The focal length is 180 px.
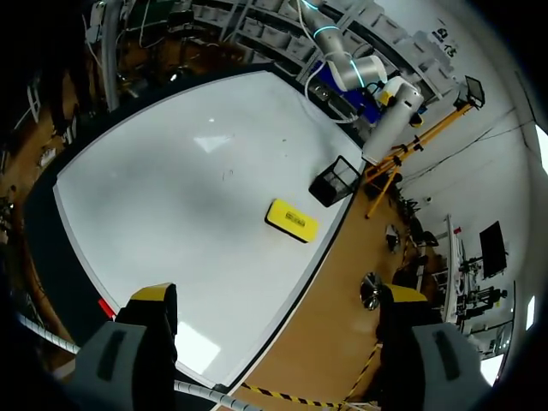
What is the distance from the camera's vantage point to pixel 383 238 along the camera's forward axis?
1.776 metres

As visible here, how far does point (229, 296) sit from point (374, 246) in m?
1.774

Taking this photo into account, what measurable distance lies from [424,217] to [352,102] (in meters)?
2.222

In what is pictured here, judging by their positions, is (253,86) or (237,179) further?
(253,86)

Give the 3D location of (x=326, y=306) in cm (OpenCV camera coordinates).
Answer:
(36.6, 74.1, 119.9)

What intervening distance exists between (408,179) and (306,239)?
2.580 metres

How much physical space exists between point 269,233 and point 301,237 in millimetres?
67

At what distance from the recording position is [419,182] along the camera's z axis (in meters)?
2.026

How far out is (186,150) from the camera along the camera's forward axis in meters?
0.344

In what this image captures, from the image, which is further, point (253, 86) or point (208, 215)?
point (253, 86)

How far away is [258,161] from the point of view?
41.5 cm

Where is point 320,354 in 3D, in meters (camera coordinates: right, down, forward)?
(0.320, 1.104, 1.016)

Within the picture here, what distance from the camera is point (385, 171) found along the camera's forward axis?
6.022 feet

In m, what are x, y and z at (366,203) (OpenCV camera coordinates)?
(0.970, -0.069, 1.838)

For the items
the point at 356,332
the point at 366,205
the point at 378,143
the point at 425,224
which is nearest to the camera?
the point at 378,143

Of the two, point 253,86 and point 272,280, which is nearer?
point 272,280

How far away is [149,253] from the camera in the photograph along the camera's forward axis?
9.64 inches

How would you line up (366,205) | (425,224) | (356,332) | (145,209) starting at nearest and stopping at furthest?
(145,209) < (356,332) < (366,205) < (425,224)

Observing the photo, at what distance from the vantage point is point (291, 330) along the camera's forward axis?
102.8 cm

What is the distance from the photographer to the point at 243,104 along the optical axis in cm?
47.3

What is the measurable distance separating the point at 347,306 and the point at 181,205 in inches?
58.07

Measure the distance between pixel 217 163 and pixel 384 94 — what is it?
365 millimetres

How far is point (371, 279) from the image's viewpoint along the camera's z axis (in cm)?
147.2
